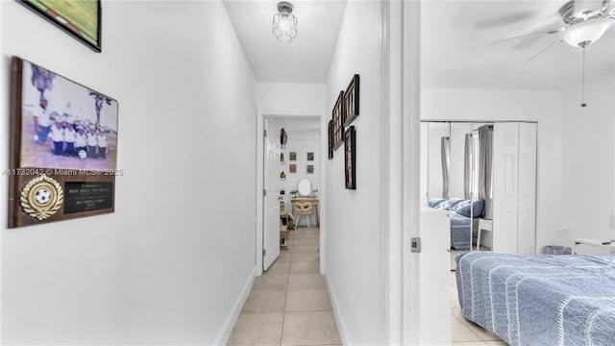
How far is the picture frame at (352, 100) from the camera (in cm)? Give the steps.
Edges: (353, 75), (352, 121)
Physical size ≈ 29.9 cm
Apparent size = √((353 - 352)² + (121 - 75)²) = 46 px
Focal length ≈ 270 px
Depth = focal length · physical size / apparent size = 270 · 29.9 / 46 = 175.5 cm
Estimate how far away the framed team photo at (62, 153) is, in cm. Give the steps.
Edges: (17, 56), (13, 228)
Physical size ≈ 38.2 cm
Apparent size = √((17 - 13)² + (228 - 56)²) = 172 px
Depth = focal length · physical size / apparent size = 270 · 38.2 / 172 = 60.0 cm
